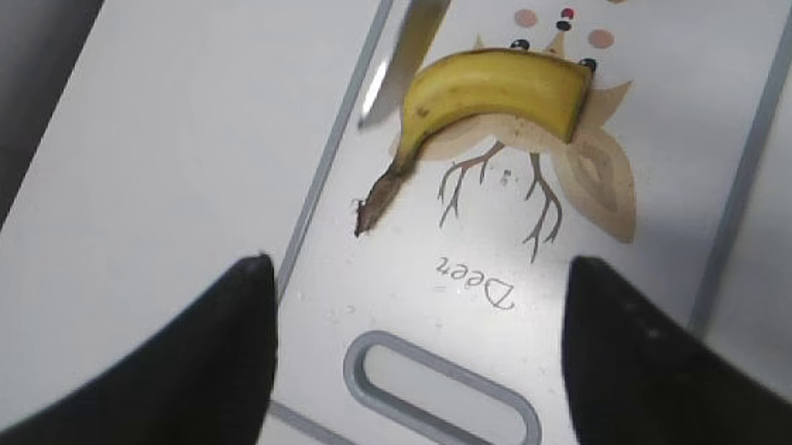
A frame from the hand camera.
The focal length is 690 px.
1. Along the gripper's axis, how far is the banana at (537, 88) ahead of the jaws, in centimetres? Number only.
24.0
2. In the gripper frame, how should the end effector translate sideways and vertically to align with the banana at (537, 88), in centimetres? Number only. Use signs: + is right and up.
[+6.4, -3.5]
